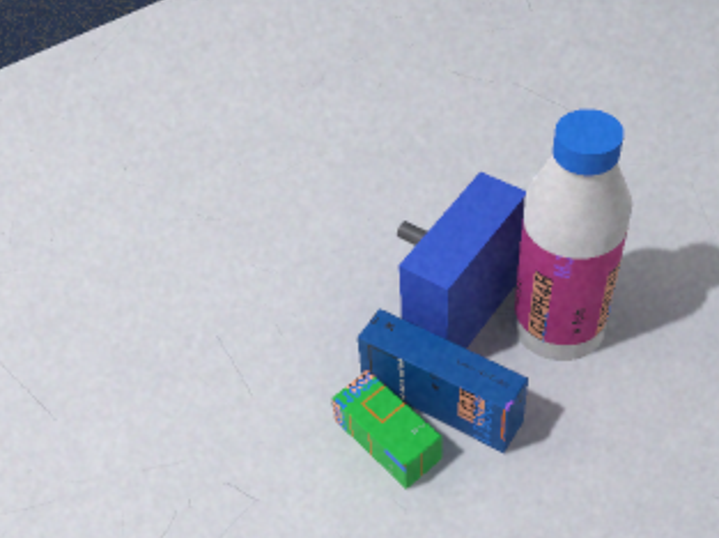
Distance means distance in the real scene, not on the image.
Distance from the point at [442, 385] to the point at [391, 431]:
3.4 centimeters
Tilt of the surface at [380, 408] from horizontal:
0 deg
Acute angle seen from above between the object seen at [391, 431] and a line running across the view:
48 deg
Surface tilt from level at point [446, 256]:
0 deg
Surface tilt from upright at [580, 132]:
90 deg
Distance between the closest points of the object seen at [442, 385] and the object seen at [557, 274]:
4.2 centimeters
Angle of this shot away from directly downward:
40 deg
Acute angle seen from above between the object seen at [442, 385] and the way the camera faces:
53 deg
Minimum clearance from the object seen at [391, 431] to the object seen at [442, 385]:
0.4 centimeters
